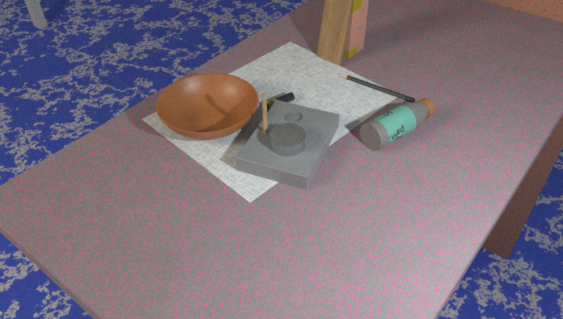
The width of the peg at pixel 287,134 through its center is 5.1cm.
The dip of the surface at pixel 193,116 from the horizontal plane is 2 degrees.
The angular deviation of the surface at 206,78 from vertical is 24 degrees.
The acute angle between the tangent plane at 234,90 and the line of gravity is 38 degrees.
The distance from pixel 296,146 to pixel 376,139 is 11.9cm.
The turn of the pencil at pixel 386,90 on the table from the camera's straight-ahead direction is 55 degrees.
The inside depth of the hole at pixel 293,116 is 0.4cm.
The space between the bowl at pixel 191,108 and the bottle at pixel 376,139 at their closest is 15.5cm.
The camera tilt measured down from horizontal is 43 degrees.
